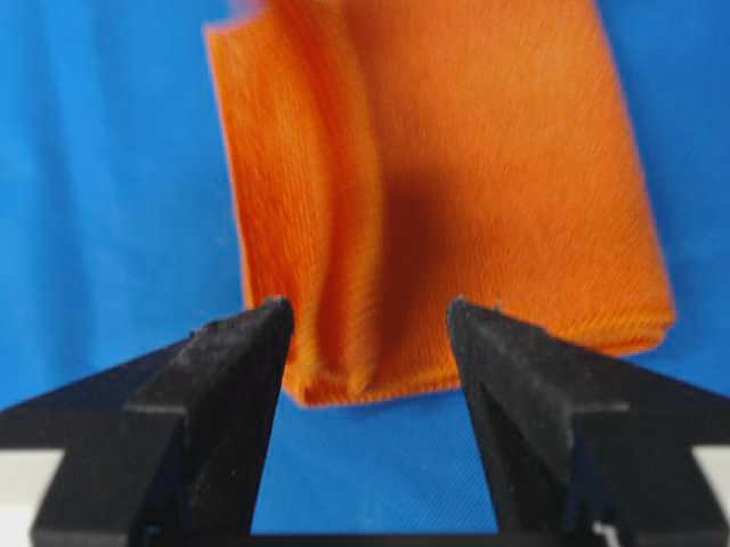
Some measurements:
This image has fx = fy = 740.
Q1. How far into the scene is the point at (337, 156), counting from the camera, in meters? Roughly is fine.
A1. The point at (337, 156) sits about 0.26 m away.

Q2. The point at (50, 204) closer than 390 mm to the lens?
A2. yes

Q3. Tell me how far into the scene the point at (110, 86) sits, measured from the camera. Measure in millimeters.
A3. Its depth is about 291 mm.

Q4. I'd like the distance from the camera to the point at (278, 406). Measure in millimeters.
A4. Roughly 259 mm from the viewpoint.

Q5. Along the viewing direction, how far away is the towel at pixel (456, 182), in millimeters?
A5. About 264 mm from the camera.

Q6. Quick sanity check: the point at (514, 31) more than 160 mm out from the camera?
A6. yes

